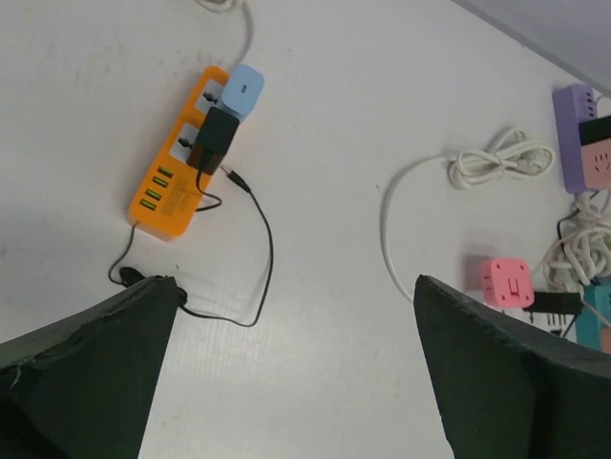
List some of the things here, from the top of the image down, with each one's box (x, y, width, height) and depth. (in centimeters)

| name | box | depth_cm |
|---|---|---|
| light blue plug | [219, 64, 45, 58] | 33.1 |
| orange power strip | [128, 66, 101, 173] | 34.4 |
| purple power strip | [553, 83, 45, 111] | 58.3 |
| black power adapter | [187, 107, 53, 68] | 31.4 |
| white cable | [448, 128, 109, 61] | 54.6 |
| white cable | [380, 156, 66, 147] | 47.8 |
| pink power adapter | [481, 258, 54, 51] | 47.1 |
| black power adapter | [524, 292, 60, 24] | 47.3 |

